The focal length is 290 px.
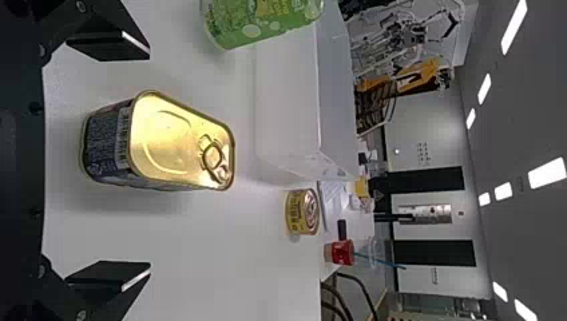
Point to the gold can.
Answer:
(181, 141)

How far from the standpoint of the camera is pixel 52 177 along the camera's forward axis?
15.7cm
